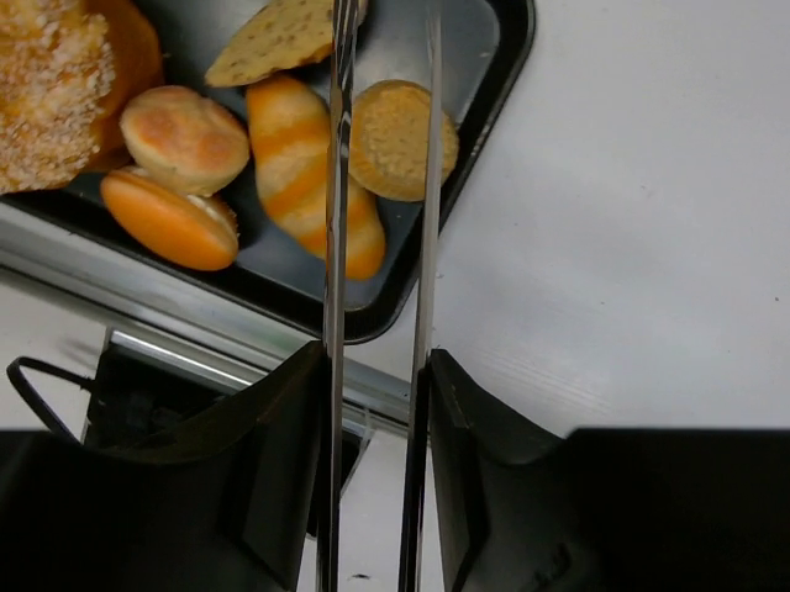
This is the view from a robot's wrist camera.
Q: To widen the gap between the metal rail at pixel (75, 265) and the round flat bread at pixel (401, 139), which way in the picture should the metal rail at pixel (75, 265) be slid, left or right?
A: left
Q: If the photo is flipped horizontally, on which side of the striped long roll at pixel (304, 173) would the metal rail at pixel (75, 265) appear: right or left?
A: right
